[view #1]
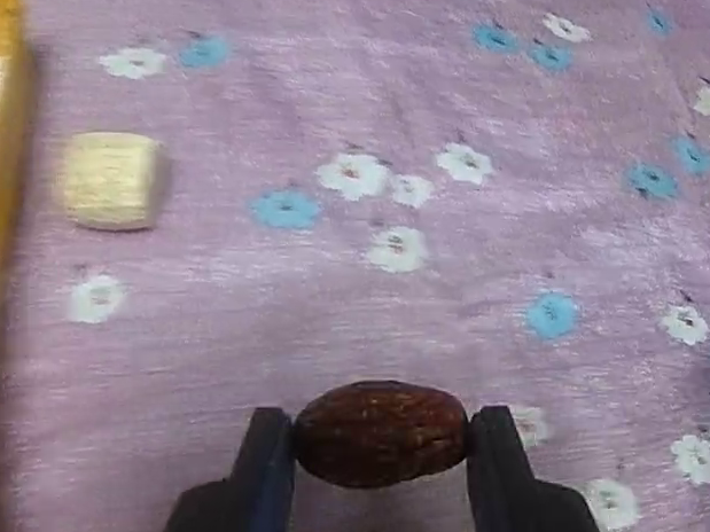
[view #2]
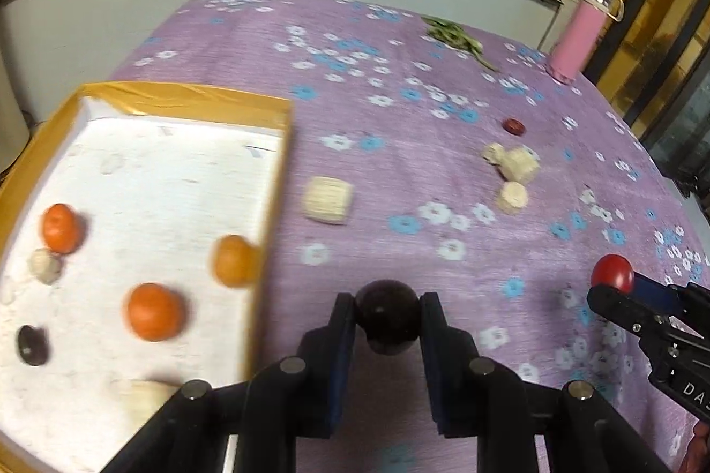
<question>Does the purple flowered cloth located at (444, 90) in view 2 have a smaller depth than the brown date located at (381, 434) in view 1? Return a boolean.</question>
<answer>False</answer>
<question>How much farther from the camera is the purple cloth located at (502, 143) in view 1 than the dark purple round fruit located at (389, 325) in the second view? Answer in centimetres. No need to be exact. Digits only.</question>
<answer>18</answer>
